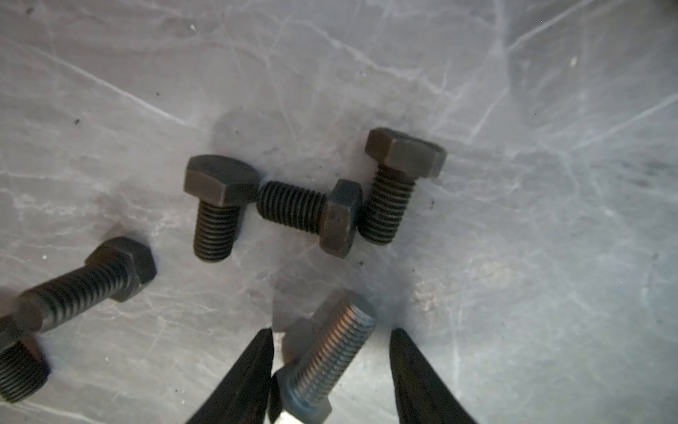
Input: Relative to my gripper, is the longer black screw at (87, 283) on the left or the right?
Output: Left.
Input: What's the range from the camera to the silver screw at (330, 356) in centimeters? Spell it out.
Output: Nine centimetres.
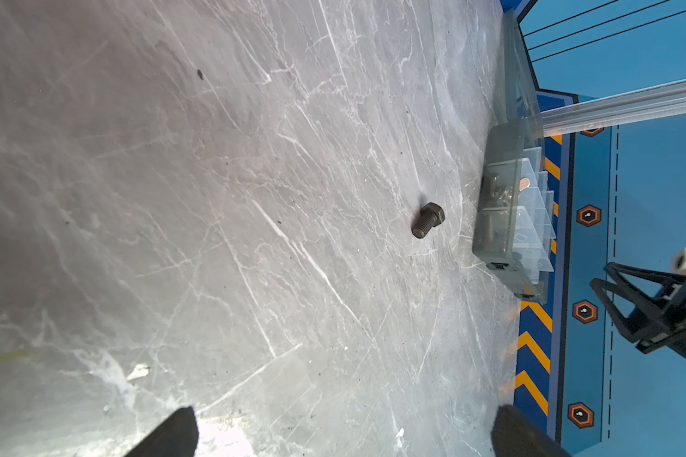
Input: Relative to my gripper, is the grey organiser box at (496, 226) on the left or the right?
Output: Right.
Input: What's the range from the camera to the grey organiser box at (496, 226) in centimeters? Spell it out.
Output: Forty-two centimetres.
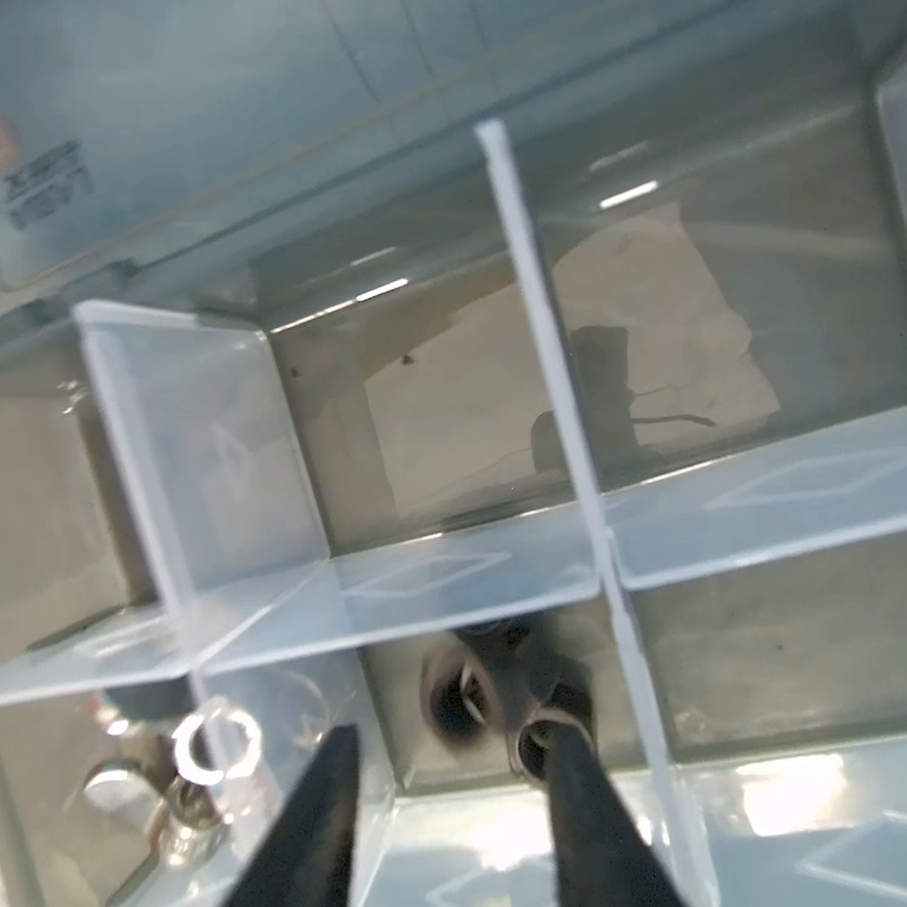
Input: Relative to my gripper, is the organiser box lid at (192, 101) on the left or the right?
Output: Left.
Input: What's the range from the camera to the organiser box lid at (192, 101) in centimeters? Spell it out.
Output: Fifteen centimetres.
